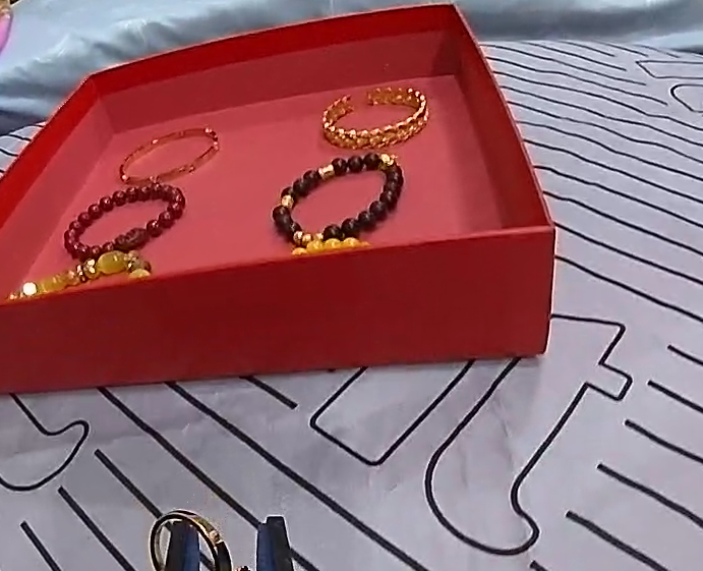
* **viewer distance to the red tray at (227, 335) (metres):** 0.200
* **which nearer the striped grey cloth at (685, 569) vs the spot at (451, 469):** striped grey cloth at (685, 569)
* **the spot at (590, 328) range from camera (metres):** 0.210
